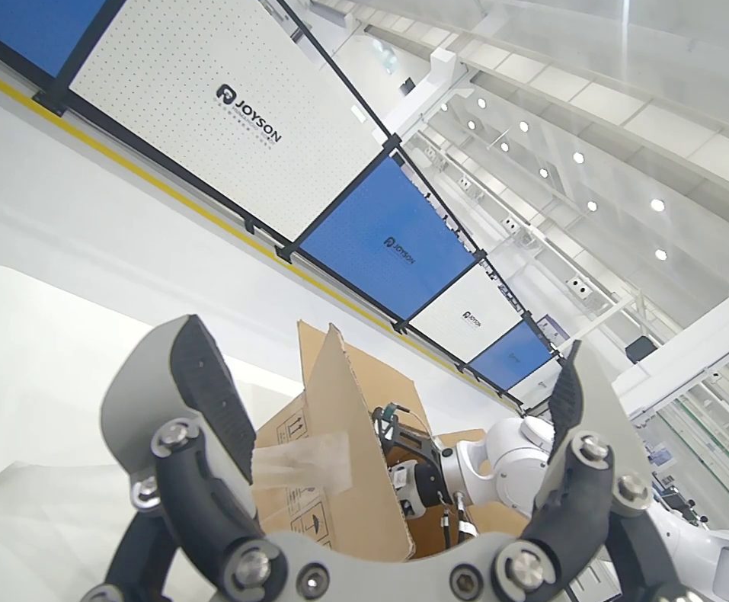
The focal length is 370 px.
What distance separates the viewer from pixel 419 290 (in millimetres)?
3460

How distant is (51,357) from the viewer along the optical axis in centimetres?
42.0

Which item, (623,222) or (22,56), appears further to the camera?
(623,222)

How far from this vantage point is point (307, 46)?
6.849 feet

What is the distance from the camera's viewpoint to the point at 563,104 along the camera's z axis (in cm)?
564.9

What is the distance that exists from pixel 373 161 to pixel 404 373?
1670mm

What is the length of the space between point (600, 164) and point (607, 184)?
36.6 cm

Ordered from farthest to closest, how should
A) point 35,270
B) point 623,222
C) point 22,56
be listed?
1. point 623,222
2. point 22,56
3. point 35,270

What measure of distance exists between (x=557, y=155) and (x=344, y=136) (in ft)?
18.840

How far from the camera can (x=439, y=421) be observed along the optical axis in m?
2.901

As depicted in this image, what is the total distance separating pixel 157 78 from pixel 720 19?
5690mm

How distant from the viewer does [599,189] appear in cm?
618.9

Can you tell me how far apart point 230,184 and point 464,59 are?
5.956m

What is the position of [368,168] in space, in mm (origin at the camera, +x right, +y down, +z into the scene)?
(29, -913, 2574)

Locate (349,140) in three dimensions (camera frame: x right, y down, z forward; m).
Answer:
(-0.097, -1.035, 2.415)

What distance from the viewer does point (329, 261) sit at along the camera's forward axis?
295.9cm

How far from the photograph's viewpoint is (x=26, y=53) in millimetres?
1693

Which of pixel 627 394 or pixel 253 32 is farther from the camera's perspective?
pixel 627 394

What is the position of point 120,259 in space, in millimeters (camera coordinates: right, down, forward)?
(-996, -169, 1533)

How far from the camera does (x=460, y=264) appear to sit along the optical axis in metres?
3.392

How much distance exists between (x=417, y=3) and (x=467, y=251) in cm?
610.7

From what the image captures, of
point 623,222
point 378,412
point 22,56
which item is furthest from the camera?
point 623,222

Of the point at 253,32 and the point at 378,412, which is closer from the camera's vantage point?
the point at 378,412
